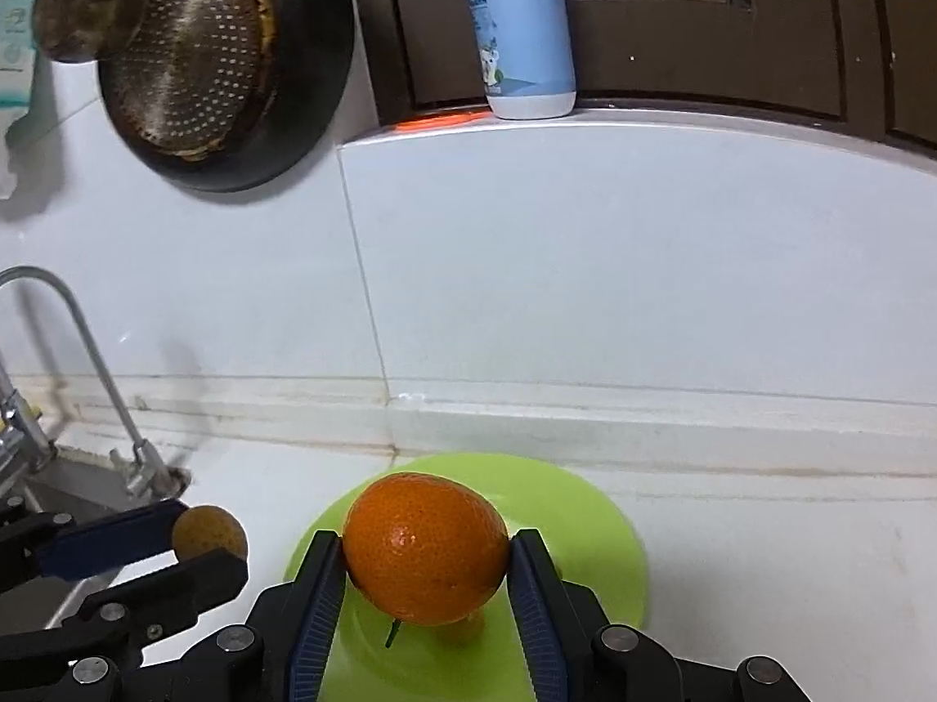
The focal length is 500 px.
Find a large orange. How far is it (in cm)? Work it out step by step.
Location: (425, 559)
Endpoints: (348, 511), (498, 586)
Size in the image = sqrt((498 - 348)^2 + (586 - 511)^2) = 168 px
True size ≈ 3.8 cm
Distance = focal length * true size / size in the image = 500 * 3.8 / 168 = 11.3 cm
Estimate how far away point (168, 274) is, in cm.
40.0
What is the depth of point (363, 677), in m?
0.242
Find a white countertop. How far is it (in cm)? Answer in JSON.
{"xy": [828, 582], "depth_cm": 23.4}
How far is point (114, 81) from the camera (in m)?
0.257
